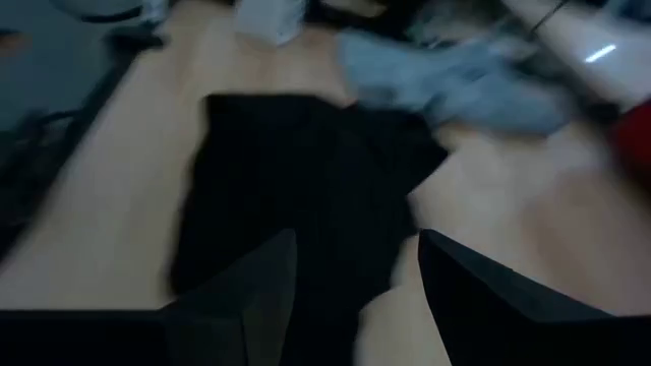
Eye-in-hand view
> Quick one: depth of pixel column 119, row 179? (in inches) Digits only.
10.3
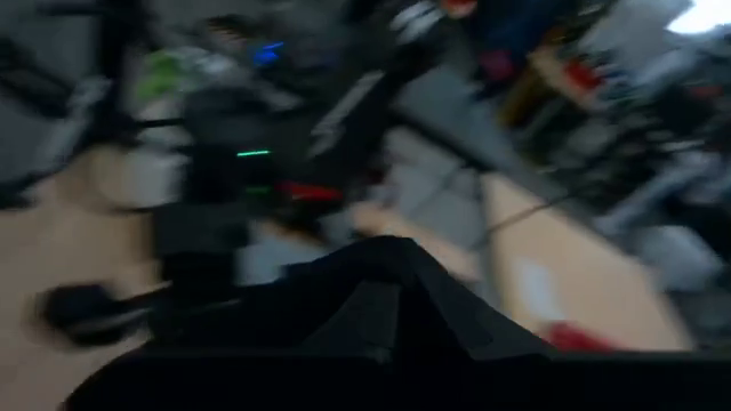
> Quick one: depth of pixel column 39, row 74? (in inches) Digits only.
23.3
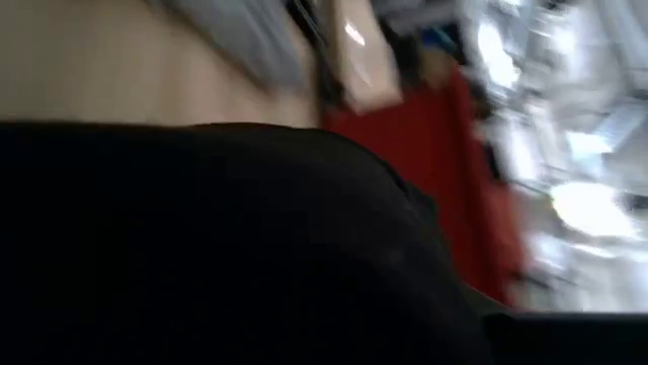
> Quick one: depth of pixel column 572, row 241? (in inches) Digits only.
127.7
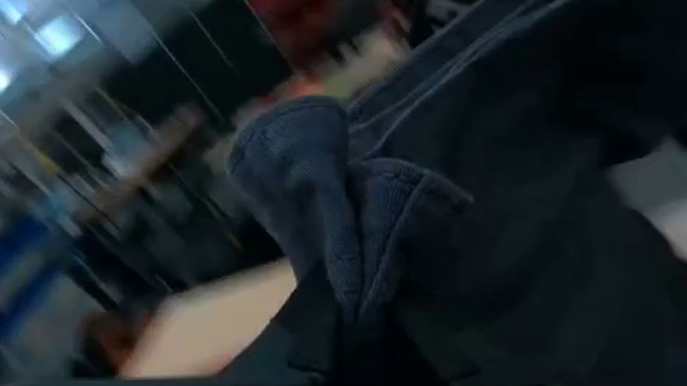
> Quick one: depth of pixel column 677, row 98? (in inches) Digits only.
7.8
